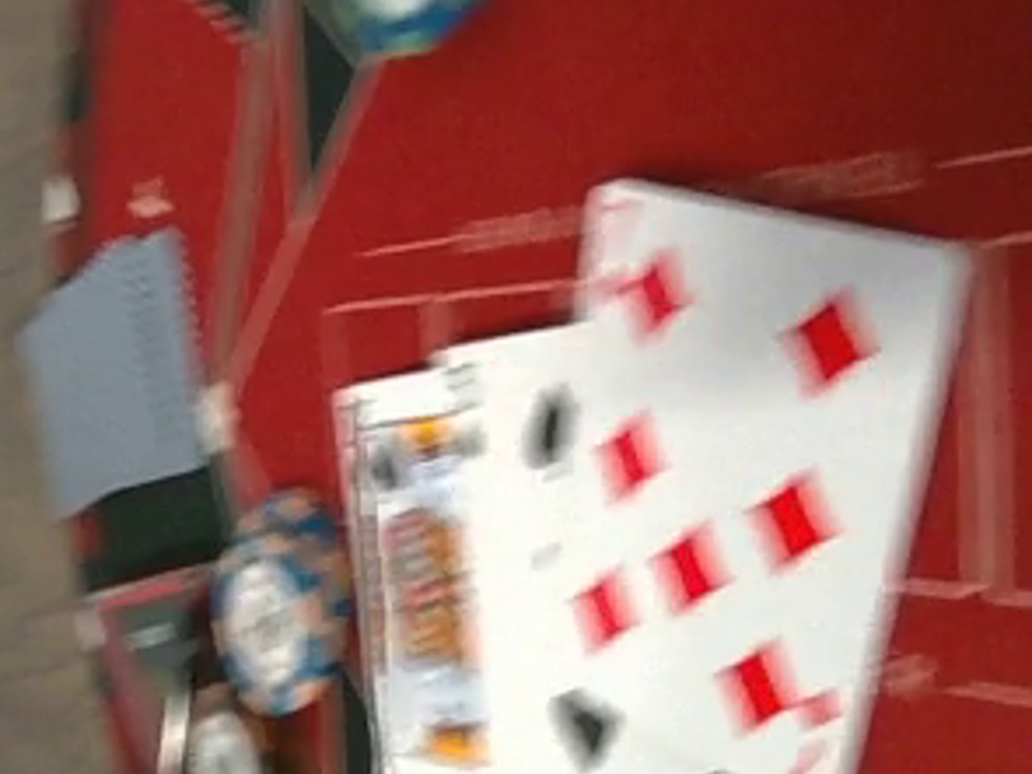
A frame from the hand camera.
Q: Find the distance between the card at x=771, y=351 and the camera. Use millimetres. Roughly is fine. Just the number.
A: 195
Q: What's the overall length of the card at x=771, y=351? Use millimetres. Roughly is fine. Just the number.
A: 84
